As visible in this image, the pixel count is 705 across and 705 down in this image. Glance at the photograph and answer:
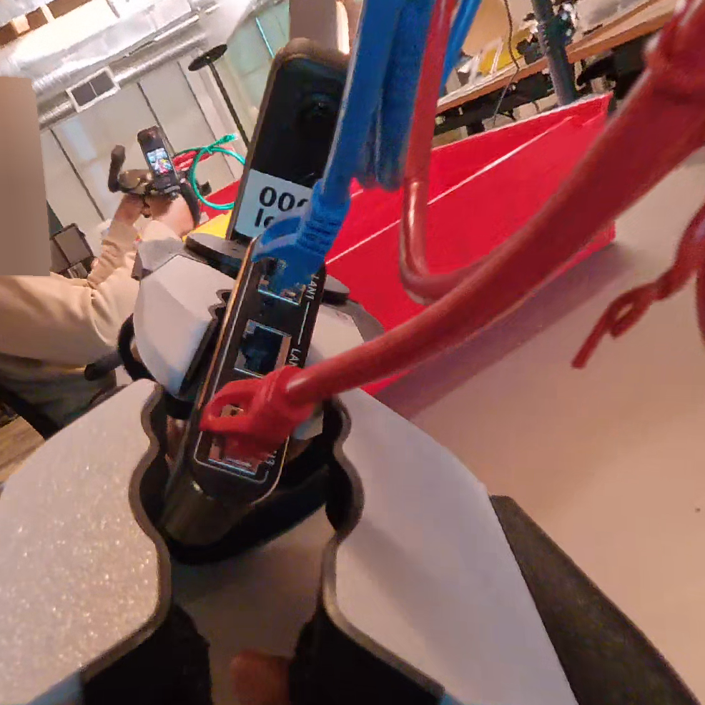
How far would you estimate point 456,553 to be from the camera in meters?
0.083

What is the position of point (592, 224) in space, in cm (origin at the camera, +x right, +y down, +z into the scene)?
(2.2, -1.1, 6.4)

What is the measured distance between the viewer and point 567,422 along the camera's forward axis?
0.311 metres

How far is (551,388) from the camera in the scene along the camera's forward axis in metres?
0.345

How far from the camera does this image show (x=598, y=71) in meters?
2.435

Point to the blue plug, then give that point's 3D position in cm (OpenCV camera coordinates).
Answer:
(307, 233), at (-1.0, -2.2, 11.6)

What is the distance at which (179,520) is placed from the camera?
0.128 metres

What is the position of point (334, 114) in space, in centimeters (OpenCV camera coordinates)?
(-1.1, -9.0, 24.4)

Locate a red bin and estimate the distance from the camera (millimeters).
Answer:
(490, 199), 428 millimeters

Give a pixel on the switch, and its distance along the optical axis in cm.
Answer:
(229, 489), 11.4 cm

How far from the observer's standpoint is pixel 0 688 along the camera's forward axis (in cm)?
5.3

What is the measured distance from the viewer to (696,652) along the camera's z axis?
181mm

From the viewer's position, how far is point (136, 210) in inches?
40.05

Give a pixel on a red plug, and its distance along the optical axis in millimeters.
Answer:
[248,404], 108 millimeters
